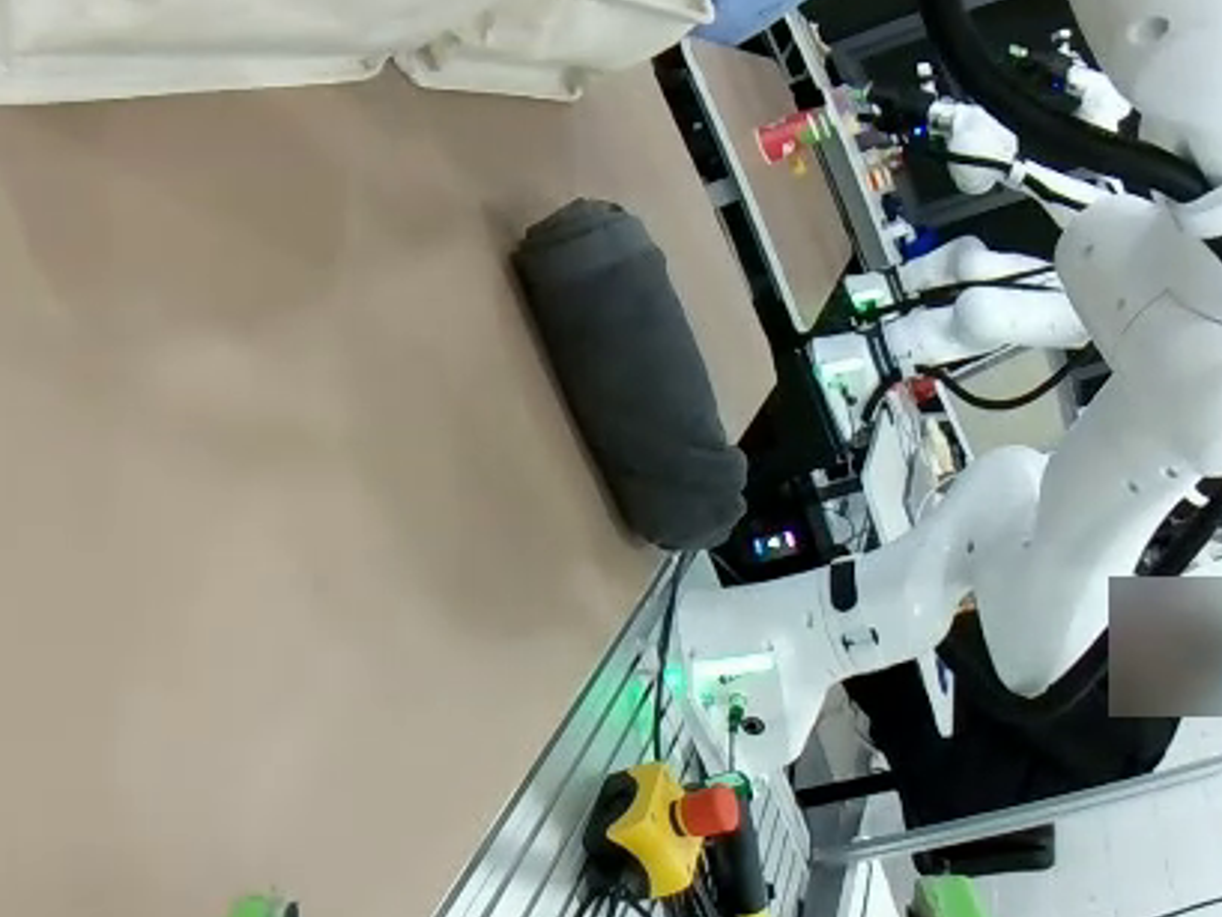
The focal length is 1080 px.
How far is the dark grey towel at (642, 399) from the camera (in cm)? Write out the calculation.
True size ≈ 20.9 cm
Edges: (566, 208), (701, 546)
Apparent size = √((701 − 566)² + (546 − 208)²) = 364 px
Distance from the camera = focal length × true size ÷ apparent size = 1080 × 20.9 ÷ 364 = 62.0 cm
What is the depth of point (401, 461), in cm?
44.7
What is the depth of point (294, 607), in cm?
36.5
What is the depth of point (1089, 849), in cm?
284.2
